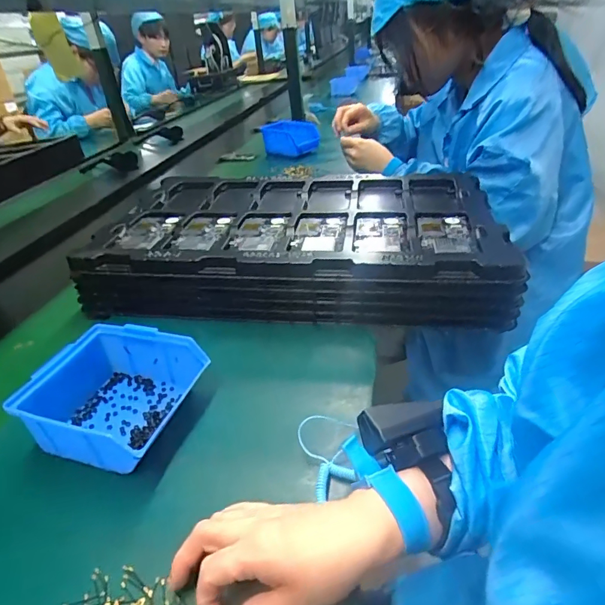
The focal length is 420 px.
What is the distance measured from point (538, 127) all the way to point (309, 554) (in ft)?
2.299

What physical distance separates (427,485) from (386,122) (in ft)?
2.679

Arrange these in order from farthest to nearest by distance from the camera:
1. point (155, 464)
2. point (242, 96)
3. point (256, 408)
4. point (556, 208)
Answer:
point (242, 96) → point (556, 208) → point (256, 408) → point (155, 464)

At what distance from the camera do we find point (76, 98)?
1698mm

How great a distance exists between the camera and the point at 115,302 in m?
0.553

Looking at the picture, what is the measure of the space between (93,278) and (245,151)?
0.791m

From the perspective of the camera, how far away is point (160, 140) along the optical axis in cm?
145.6

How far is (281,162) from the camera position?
1092mm

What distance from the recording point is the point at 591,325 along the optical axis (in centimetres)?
19.4

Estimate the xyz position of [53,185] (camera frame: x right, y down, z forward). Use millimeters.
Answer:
(-667, -314, 1140)

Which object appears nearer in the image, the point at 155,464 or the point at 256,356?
the point at 155,464

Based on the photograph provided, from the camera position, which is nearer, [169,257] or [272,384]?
[272,384]

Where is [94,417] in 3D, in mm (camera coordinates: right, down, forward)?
(-204, 113, 416)

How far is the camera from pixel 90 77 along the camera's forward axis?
6.060ft

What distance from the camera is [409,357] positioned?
0.955 meters

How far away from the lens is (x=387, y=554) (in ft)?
0.865

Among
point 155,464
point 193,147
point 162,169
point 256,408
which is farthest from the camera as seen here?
point 193,147

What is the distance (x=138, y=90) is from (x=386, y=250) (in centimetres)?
217.4

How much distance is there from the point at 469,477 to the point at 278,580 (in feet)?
0.443

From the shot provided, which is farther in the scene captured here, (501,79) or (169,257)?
(501,79)

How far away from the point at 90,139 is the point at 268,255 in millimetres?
1675

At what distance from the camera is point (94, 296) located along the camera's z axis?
0.554 meters

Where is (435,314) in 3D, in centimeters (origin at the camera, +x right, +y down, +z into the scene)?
(15.7, 1.4, 50.2)
